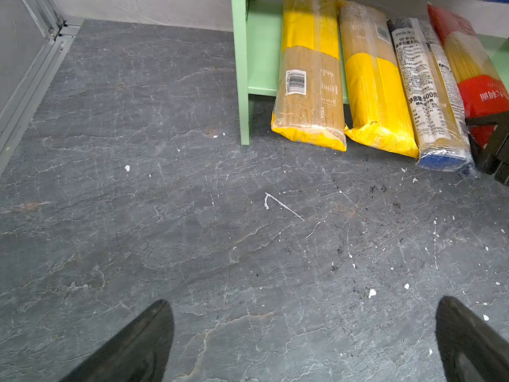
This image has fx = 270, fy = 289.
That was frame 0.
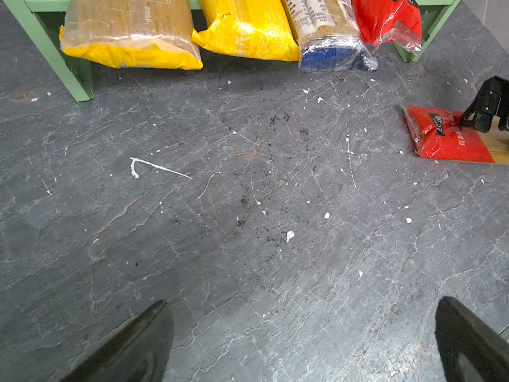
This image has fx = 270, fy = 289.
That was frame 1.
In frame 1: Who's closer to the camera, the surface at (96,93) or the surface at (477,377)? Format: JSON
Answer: {"result": "surface at (477,377)"}
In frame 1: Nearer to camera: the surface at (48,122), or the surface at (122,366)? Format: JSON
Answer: {"result": "surface at (122,366)"}
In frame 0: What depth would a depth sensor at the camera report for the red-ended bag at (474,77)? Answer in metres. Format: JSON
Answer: {"result_m": 0.303}
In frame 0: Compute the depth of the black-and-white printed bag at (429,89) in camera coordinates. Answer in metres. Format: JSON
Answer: {"result_m": 0.295}
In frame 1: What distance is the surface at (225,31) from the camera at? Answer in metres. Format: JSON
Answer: {"result_m": 0.205}
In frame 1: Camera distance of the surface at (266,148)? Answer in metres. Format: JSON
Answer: {"result_m": 0.348}
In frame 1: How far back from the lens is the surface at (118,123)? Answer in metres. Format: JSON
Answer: {"result_m": 0.346}
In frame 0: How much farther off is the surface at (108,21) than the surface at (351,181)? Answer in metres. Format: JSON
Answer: {"result_m": 0.163}
